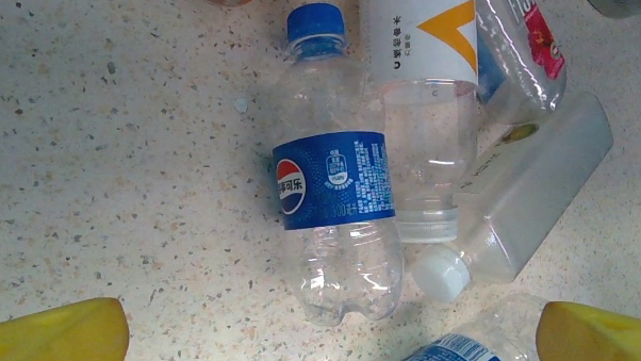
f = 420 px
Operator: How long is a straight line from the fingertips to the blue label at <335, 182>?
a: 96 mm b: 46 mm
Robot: a
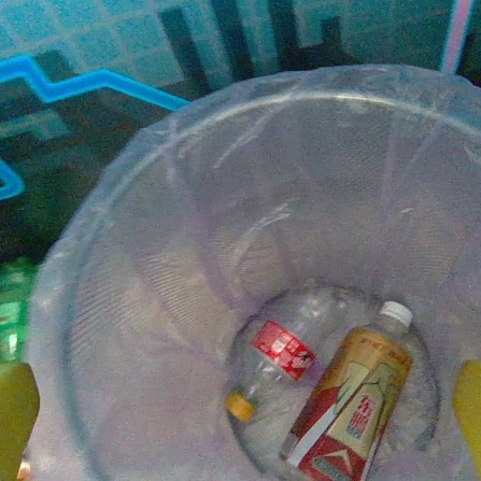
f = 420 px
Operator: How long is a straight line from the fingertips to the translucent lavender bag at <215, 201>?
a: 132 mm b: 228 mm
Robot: b
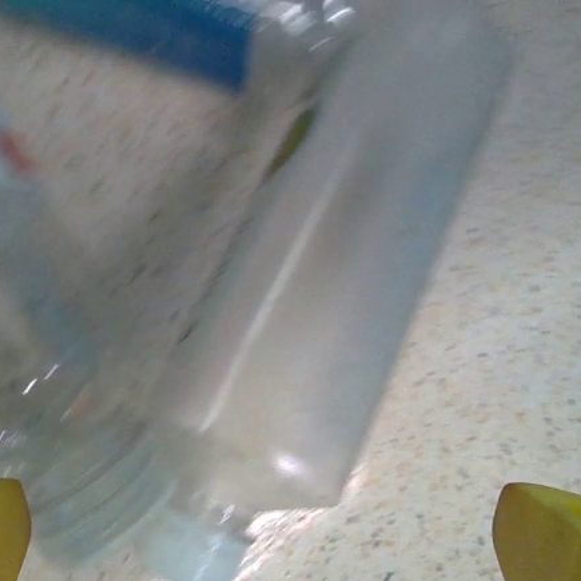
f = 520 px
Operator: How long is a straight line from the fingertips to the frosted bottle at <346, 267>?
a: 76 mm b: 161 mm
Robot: a
